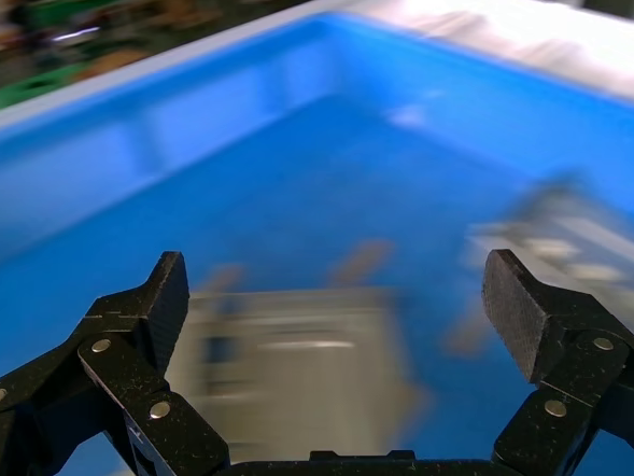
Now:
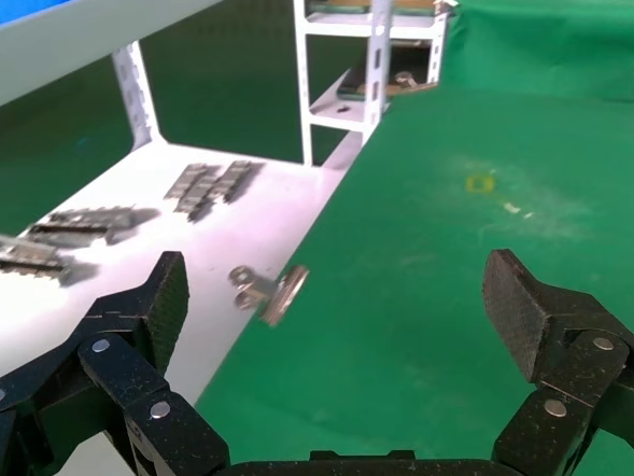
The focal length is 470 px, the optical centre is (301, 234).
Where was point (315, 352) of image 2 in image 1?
out of view
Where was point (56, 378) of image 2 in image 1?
on the gripper
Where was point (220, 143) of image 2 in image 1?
hidden
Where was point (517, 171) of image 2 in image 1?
out of view
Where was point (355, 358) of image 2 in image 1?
out of view
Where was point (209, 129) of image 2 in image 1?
hidden
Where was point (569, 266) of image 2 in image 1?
out of view
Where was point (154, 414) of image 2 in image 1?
on the gripper
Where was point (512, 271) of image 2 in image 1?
on the gripper
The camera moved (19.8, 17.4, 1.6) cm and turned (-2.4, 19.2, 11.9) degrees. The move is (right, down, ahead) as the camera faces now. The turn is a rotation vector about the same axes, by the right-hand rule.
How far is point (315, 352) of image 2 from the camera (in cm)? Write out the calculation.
In image 1: out of view, so can't triangulate
Depth by eye ≈ 35.7 cm
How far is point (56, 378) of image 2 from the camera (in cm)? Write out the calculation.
In image 1: it moves with the camera, so can't triangulate
Depth by eye ≈ 9.9 cm
